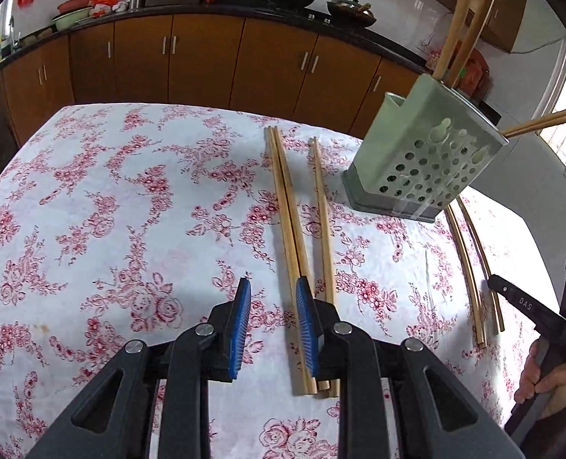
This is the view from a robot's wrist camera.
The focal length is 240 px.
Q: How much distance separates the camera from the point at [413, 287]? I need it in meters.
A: 0.183 meters
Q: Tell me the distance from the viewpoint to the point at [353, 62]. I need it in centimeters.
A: 100.5 centimeters
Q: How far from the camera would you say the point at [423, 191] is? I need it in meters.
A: 0.207 meters
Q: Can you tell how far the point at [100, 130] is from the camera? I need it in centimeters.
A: 19.9 centimeters
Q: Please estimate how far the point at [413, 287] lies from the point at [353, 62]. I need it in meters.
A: 1.289 meters
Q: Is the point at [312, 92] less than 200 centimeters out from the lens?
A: yes
